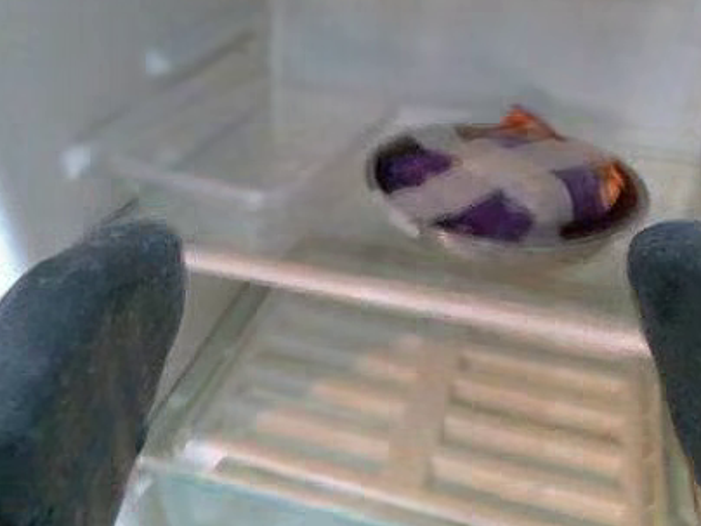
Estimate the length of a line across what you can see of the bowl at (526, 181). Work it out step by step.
True size: about 16.2 cm
Edge pixels: (371, 186), (638, 178)
Size in pixels = sqrt((638 - 371)^2 + (186 - 178)^2) = 267 px
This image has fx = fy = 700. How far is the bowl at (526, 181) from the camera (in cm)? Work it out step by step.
Depth = focal length * true size / size in pixels = 700 * 16.2 / 267 = 42.5 cm
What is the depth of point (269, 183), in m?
0.38
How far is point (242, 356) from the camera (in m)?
0.54
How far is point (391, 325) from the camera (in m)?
0.57
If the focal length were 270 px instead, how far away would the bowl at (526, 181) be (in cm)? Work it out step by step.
Depth = focal length * true size / size in pixels = 270 * 16.2 / 267 = 16.4 cm
